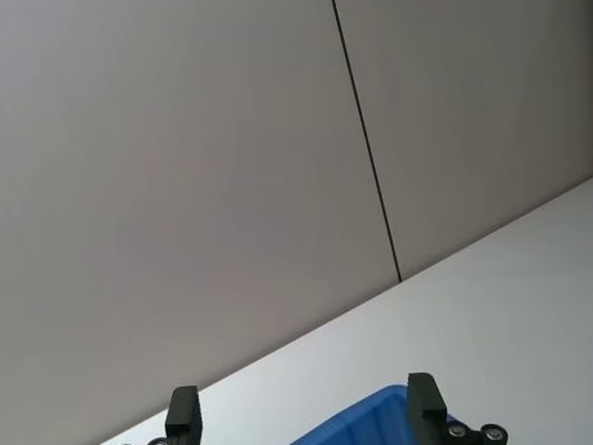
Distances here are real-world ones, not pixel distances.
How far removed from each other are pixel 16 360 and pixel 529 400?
0.446 metres

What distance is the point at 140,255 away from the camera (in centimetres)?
49.7

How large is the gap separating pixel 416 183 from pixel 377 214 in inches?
2.71

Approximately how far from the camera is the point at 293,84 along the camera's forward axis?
21.74 inches

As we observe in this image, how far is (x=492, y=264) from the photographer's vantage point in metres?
0.637

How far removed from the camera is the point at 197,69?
19.68 inches

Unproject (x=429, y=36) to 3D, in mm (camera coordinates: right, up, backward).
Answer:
(161, 226, -625)

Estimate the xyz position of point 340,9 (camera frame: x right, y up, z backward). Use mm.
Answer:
(48, 236, -566)

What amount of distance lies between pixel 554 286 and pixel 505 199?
20.3cm

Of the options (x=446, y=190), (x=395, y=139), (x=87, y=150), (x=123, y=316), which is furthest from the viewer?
(x=446, y=190)

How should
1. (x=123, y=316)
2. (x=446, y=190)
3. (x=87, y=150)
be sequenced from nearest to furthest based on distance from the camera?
1. (x=87, y=150)
2. (x=123, y=316)
3. (x=446, y=190)

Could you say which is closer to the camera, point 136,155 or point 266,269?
point 136,155

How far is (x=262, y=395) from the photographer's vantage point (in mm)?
508

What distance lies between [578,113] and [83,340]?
2.427 feet

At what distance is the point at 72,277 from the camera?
0.469 m

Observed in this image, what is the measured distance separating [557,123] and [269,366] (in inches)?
21.45

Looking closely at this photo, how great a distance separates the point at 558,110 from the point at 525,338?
41.0 cm

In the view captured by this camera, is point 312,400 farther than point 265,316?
No

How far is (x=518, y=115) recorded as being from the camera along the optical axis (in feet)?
2.341

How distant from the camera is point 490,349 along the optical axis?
0.485 m

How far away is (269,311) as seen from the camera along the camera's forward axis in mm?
578

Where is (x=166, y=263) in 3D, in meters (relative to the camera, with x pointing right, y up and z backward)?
(-0.132, -0.041, -0.511)

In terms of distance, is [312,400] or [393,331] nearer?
[312,400]
